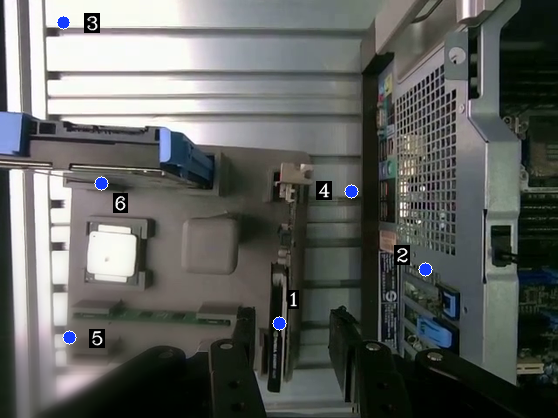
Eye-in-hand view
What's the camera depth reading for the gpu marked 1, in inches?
9.8 in.
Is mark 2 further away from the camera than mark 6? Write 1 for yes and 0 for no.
0
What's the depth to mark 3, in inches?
12.5 in.
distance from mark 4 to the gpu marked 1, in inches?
5.8 in.
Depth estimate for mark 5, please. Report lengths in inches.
12.4 in.
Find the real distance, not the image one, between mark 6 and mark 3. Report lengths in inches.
6.8 in.
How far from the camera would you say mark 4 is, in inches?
13.0 in.
